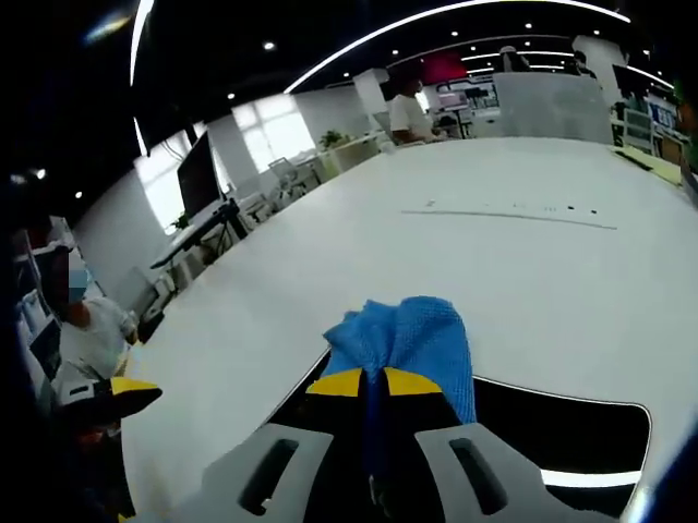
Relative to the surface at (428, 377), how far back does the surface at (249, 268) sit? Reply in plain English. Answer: Depth-wise, the surface at (249, 268) exceeds the surface at (428, 377) by 26.2 cm.
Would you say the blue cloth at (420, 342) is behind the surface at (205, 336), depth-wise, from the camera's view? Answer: no
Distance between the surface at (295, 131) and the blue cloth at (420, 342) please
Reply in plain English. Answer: The blue cloth at (420, 342) lies at a distance from the surface at (295, 131) of about 537.9 cm.
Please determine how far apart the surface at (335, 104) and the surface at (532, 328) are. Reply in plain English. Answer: In the real scene, the surface at (335, 104) and the surface at (532, 328) are separated by 621.8 cm, point to point.
